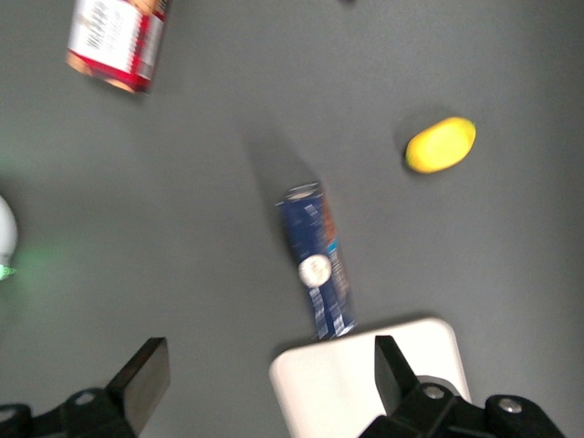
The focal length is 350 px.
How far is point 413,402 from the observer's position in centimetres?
9.8

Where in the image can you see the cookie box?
(317, 265)

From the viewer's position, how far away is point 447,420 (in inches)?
3.67

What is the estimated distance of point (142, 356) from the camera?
130mm

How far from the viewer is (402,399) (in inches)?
4.10

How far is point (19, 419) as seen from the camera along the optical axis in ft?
0.313

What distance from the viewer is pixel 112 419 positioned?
0.088m

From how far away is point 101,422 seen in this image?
0.088 metres

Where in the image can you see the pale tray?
[351,393]

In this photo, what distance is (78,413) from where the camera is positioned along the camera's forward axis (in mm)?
95
